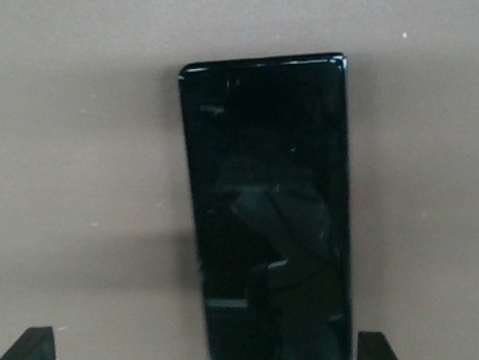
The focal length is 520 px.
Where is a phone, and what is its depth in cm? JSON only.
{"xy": [263, 120], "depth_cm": 21.9}
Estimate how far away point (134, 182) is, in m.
0.241
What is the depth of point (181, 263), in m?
0.252
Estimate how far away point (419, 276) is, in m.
0.248
